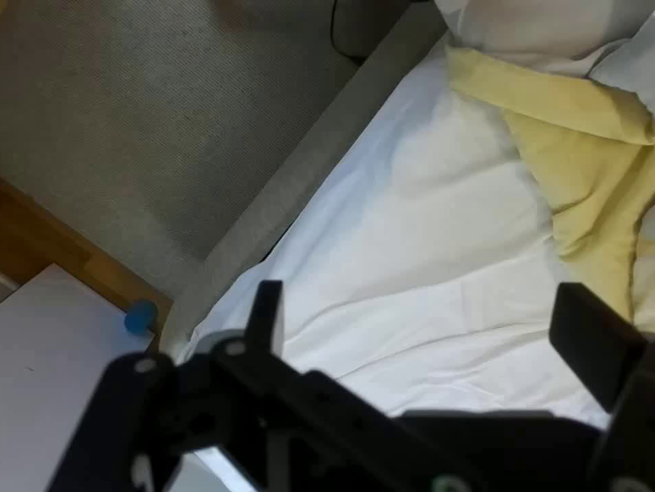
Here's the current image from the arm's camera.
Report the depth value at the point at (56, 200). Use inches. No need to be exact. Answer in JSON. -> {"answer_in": 51}
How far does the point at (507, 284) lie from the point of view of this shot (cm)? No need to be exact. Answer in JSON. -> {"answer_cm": 67}
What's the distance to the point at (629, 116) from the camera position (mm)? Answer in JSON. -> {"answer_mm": 531}
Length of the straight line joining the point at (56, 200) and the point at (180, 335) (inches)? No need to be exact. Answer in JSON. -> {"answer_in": 23}
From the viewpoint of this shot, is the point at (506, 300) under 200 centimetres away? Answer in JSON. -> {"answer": true}
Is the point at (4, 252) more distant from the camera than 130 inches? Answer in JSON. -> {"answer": false}
